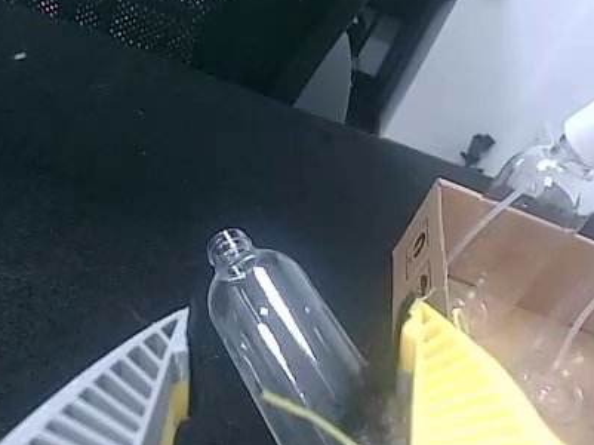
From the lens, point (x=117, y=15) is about eighteen inches away.
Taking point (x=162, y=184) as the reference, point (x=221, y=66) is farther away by six inches.
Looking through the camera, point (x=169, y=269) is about twelve inches away.
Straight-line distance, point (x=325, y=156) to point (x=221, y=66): five inches.
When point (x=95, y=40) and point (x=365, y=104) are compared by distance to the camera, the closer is point (x=95, y=40).
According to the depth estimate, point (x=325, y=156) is sixteen inches from the camera.
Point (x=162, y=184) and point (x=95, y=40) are five inches apart.
